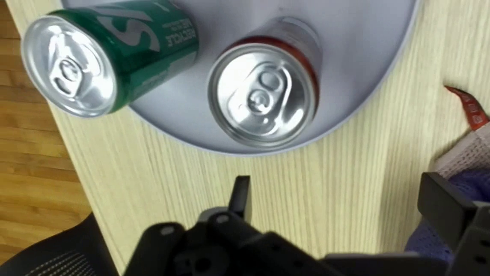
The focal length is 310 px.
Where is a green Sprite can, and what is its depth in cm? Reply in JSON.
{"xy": [128, 51], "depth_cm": 17.1}
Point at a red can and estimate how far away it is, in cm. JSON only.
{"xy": [263, 94], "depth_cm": 15.4}
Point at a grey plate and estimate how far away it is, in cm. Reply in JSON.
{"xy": [342, 90], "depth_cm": 24.4}
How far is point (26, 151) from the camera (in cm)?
126.4
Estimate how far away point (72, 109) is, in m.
0.171
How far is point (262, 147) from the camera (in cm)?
17.2
